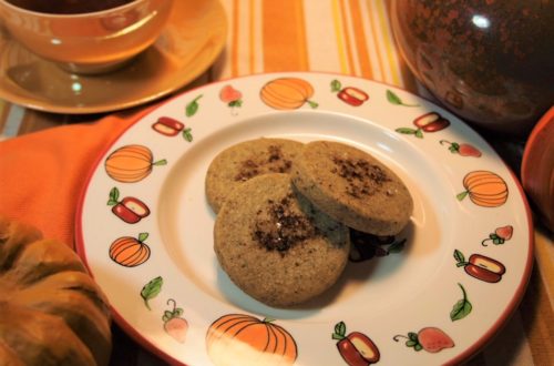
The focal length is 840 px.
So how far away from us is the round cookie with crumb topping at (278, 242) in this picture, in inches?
14.8in
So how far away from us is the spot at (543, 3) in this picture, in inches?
15.0in
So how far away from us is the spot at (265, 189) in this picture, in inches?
15.4in
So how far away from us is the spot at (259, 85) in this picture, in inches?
18.7in
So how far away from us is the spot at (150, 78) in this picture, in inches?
19.7in
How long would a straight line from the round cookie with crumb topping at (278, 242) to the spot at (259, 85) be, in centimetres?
12.7cm
